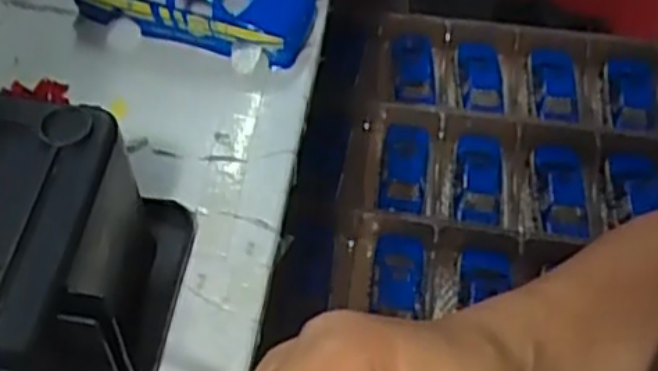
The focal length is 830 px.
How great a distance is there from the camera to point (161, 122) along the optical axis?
427mm

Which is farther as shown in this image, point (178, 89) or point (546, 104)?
point (546, 104)

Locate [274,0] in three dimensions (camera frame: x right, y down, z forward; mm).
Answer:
(-31, -105, 475)

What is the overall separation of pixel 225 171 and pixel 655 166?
66.2cm

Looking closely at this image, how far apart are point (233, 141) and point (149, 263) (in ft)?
0.298

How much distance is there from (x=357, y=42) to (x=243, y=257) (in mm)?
686

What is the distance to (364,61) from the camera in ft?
3.394

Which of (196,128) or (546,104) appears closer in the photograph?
(196,128)

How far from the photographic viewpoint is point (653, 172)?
928mm

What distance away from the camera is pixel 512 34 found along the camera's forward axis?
1074mm

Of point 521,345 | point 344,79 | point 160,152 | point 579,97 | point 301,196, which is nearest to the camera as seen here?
point 521,345

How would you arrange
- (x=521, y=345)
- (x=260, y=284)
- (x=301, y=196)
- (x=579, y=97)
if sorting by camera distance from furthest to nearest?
(x=579, y=97), (x=301, y=196), (x=260, y=284), (x=521, y=345)

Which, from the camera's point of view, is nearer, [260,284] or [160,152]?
[260,284]

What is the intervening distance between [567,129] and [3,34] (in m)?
0.684

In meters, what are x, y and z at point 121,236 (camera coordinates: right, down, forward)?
(-0.078, 0.019, 0.311)

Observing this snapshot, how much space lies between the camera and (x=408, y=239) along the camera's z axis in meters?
0.834

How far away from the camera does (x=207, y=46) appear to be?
460mm

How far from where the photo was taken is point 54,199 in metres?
0.284

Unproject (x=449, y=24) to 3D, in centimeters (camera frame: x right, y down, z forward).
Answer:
(15.4, -20.7, 108.8)

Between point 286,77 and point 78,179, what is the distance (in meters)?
0.187

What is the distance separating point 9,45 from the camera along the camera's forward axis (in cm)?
46.2

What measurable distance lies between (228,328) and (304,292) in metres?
0.450

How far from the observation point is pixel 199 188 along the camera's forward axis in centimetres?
39.8
